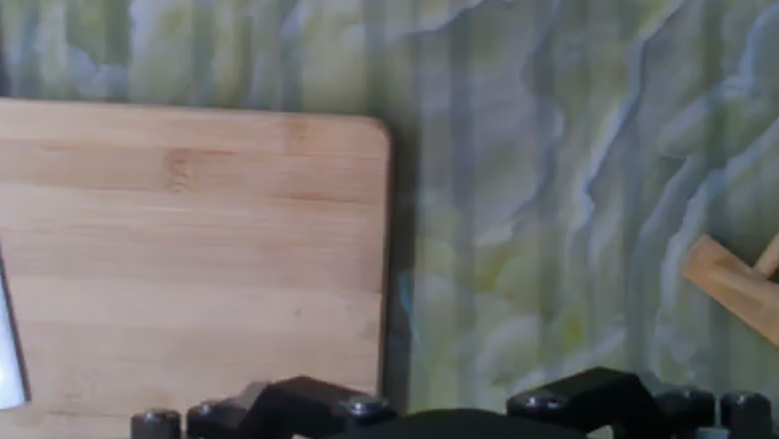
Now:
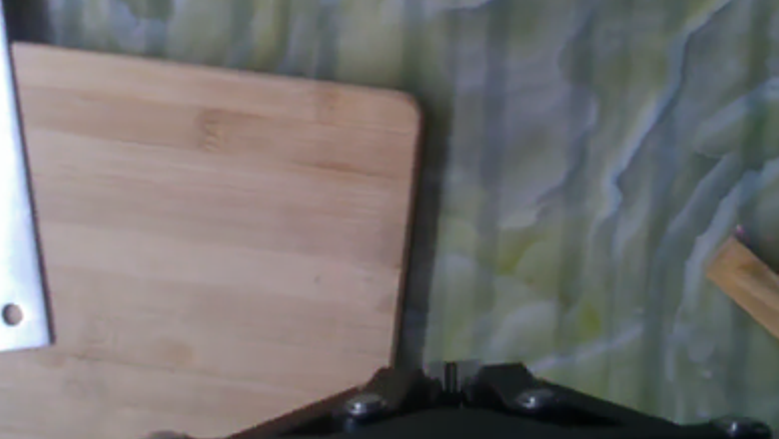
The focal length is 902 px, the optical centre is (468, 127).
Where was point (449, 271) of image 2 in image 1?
[429, 294]
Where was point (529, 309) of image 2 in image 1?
[511, 325]
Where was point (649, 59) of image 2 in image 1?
[608, 67]
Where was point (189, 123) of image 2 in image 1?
[157, 165]
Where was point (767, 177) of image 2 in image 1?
[731, 174]
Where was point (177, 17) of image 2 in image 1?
[137, 61]
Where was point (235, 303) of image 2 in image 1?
[215, 344]
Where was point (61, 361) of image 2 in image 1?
[38, 420]
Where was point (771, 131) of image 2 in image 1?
[731, 129]
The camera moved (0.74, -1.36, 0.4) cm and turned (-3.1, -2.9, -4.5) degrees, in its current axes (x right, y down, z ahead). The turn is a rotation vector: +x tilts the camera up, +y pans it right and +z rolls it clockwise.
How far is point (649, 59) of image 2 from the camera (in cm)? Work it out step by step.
Match in image 1: (608, 67)
Lens distortion: small
Corrected for the turn = (608, 67) rotated by (3.1, 2.9, 4.5) degrees = (662, 30)
Shift in y = 30 - 59 = -29 px
Pixels from centre = 30 - 127 = -97 px
Depth = (focal length * move down - pixels from centre * move ahead) / shift = (902 * (-1.36) - (-97) * 0.4) / (-29) = (-1226.72 - (-38.8)) / (-29) = -1187.92 / (-29) = 41.0 cm
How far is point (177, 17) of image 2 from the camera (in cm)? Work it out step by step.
Match in image 1: (137, 61)
Lens distortion: small
Corrected for the turn = (137, 61) rotated by (3.1, 2.9, 4.5) degrees = (194, -11)
Shift in y = -11 - 17 = -28 px
Pixels from centre = -11 - 127 = -138 px
Depth = (focal length * move down - pixels from centre * move ahead) / shift = (902 * (-1.36) - (-138) * 0.4) / (-28) = (-1226.72 - (-55.2)) / (-28) = -1171.52 / (-28) = 41.8 cm
